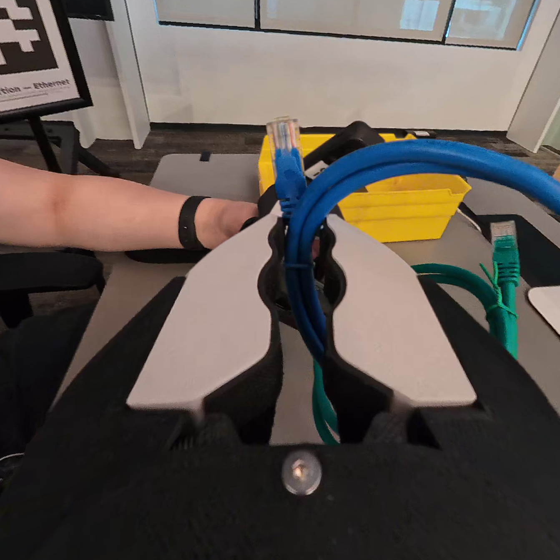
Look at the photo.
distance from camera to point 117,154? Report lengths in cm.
Approximately 237 centimeters.
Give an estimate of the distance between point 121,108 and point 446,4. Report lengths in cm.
Estimated: 263 centimeters.
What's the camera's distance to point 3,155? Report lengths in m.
Estimated at 2.25 meters.
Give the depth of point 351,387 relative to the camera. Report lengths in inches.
3 inches, roughly.
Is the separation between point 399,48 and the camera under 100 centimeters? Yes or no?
No.
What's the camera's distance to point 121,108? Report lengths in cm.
I'd say 240 centimeters.
